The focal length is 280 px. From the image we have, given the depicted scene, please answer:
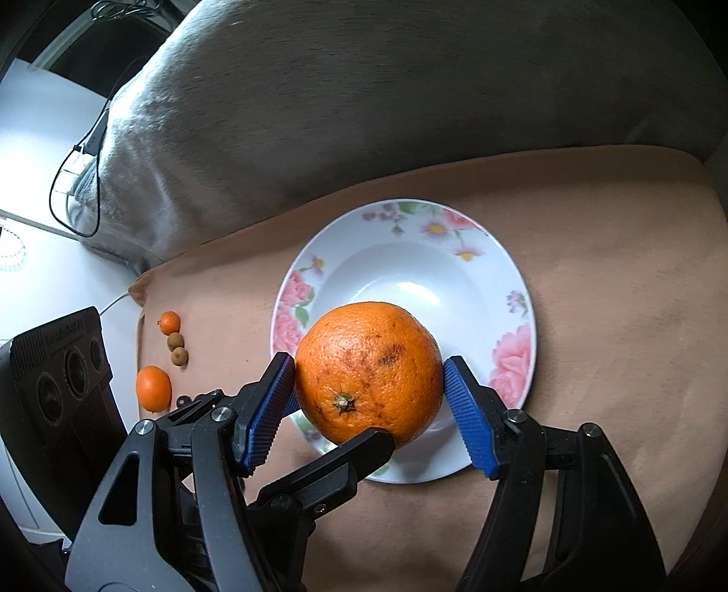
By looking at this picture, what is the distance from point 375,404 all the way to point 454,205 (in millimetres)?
136

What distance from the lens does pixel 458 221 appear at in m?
0.150

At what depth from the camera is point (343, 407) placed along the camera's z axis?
101 mm

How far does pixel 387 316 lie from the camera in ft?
0.378

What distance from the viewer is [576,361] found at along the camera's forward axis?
4.94 inches

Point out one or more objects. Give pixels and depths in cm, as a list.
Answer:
- orange (369, 371): 10.1 cm
- plate (512, 273): 13.1 cm

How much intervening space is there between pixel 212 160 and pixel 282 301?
4.52 inches

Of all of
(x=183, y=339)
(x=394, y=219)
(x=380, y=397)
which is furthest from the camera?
(x=183, y=339)

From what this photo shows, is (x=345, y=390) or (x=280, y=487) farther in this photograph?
(x=345, y=390)

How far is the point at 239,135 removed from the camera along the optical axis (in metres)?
0.139

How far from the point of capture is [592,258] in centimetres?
12.8

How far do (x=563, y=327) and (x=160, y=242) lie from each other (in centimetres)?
38.9

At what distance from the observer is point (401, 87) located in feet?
0.375

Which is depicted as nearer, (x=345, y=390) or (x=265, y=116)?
(x=345, y=390)

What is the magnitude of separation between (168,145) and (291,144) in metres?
0.084

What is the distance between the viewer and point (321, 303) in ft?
0.672

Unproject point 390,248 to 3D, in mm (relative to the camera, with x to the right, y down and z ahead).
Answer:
(17, -27, 184)

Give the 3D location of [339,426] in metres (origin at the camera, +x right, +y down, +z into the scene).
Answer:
(-0.010, 0.055, 0.102)
